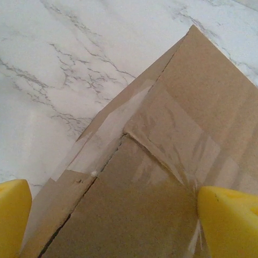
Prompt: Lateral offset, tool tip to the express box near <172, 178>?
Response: 2.5 centimetres to the right

